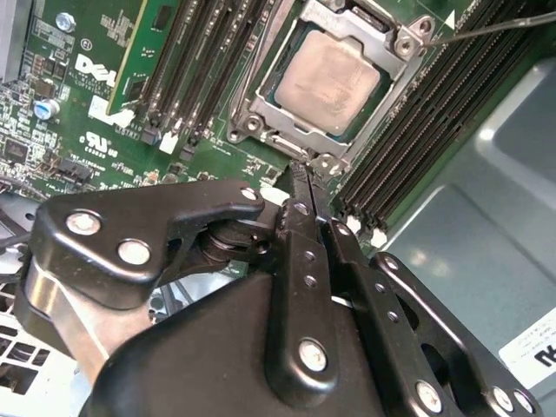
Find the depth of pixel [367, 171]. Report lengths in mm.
That's 203 mm.
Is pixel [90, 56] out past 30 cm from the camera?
No.
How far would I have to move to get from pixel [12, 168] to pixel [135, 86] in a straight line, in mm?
I get 100 mm.
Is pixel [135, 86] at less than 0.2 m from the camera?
Yes.
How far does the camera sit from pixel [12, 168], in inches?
Around 7.6 in.
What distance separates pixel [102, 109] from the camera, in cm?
The camera is 18.0 cm from pixel [102, 109].
